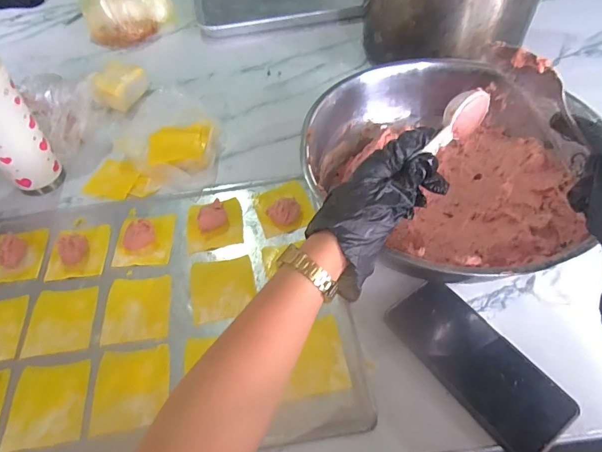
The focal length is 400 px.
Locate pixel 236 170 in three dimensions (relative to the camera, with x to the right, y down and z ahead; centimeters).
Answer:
(-9.6, -8.3, 59.5)

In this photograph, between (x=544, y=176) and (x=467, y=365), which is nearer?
(x=467, y=365)

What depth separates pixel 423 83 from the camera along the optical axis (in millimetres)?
542

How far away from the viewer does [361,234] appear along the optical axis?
30.8 centimetres

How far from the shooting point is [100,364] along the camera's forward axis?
0.414 metres

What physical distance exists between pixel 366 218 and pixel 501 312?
0.231 meters

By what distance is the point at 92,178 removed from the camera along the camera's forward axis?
59.1cm

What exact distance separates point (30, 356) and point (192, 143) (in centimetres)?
34.2

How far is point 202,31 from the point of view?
0.855m

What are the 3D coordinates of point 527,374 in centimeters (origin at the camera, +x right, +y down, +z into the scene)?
(20.6, 13.5, 37.9)

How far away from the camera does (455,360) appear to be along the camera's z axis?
0.398 meters

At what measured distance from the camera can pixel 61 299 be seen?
466 mm

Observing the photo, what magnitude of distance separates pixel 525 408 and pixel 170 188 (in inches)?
18.92

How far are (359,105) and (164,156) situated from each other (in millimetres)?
288

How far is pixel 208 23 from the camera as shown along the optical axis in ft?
2.848

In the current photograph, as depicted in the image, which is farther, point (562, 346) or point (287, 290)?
point (562, 346)

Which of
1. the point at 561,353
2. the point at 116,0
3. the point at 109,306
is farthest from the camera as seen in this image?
the point at 116,0

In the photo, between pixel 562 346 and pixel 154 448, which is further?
pixel 562 346

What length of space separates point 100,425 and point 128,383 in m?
0.042

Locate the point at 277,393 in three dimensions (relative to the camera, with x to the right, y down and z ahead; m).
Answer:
(-0.017, 0.121, 0.293)

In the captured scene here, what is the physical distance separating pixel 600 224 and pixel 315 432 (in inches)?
10.94

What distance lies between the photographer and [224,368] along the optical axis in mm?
279

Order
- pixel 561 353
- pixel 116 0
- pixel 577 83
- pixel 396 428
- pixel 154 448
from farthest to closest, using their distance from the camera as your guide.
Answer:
pixel 116 0 → pixel 577 83 → pixel 561 353 → pixel 396 428 → pixel 154 448
